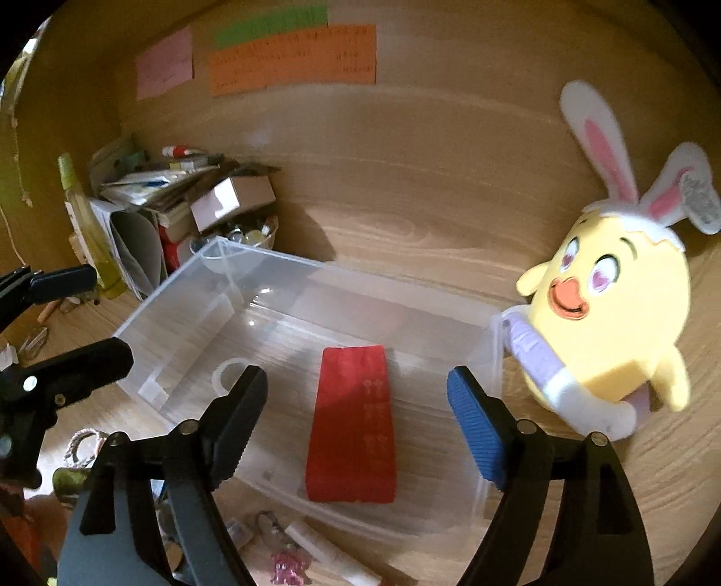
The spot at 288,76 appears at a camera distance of 21.1 cm.
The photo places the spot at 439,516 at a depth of 14.1 cm.
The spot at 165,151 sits 29.8 cm from the camera.
